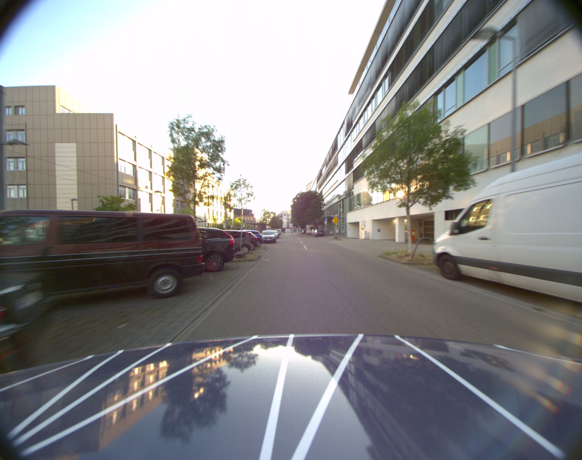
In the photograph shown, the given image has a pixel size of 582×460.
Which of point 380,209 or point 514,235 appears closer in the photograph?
point 514,235

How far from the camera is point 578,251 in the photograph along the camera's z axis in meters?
2.98

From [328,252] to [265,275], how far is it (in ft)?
23.6

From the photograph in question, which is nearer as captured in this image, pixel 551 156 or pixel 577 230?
pixel 577 230

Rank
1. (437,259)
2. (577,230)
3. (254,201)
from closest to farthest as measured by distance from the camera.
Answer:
(577,230) < (437,259) < (254,201)

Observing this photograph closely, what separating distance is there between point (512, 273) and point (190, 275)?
669cm

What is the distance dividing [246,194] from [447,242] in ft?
57.2

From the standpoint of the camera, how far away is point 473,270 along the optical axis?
474 centimetres

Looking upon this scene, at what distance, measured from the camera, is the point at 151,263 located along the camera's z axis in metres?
4.41

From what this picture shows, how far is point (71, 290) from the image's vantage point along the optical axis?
3.76m

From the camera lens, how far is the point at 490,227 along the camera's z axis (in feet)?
14.1

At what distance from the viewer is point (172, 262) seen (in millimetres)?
4613

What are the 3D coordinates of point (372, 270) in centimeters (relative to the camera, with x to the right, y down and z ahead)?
(310, 146, 791)

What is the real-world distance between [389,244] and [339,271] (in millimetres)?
11577

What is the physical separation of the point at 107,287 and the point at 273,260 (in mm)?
7708

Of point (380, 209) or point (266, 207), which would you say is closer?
point (380, 209)

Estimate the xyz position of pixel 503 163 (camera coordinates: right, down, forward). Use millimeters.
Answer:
(9283, -2998, 8984)

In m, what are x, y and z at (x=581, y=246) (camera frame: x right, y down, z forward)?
(4.18, 0.21, 2.95)

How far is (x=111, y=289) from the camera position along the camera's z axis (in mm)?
4070

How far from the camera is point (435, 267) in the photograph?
6.02m

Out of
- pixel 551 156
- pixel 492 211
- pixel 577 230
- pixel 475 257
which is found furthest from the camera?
pixel 551 156

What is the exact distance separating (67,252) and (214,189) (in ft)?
22.4

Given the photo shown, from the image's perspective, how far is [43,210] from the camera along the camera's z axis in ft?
114
